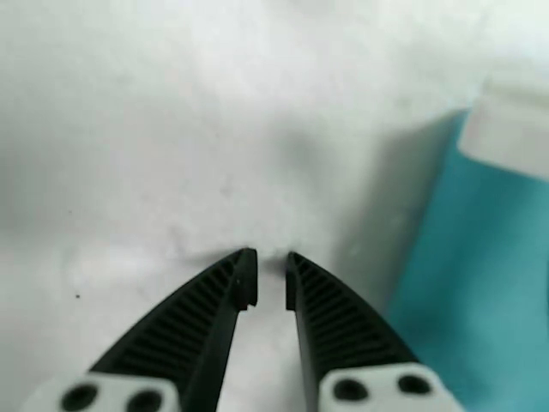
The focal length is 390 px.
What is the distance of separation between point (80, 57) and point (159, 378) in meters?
0.091

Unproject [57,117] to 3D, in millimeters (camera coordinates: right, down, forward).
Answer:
(-67, -27, 119)

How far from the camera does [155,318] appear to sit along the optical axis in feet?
0.317

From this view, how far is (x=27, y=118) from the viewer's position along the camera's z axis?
0.390 feet

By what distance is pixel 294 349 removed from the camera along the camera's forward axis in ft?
0.528

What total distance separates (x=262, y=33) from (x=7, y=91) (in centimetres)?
7.8

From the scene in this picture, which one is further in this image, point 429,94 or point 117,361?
point 429,94

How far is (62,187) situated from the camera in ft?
0.424

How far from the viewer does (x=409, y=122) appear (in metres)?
0.124

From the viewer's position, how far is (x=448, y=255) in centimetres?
12.4

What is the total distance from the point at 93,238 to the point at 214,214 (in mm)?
44

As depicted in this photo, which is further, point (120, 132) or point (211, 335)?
point (120, 132)

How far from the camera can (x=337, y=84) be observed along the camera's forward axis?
0.389 ft

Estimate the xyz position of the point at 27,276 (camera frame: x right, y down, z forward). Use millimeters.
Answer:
(-91, 26, 143)

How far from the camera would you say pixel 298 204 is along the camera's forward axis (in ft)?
0.443

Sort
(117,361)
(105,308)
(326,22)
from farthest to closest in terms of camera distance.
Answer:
(105,308), (326,22), (117,361)

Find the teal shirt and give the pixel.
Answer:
(480, 292)
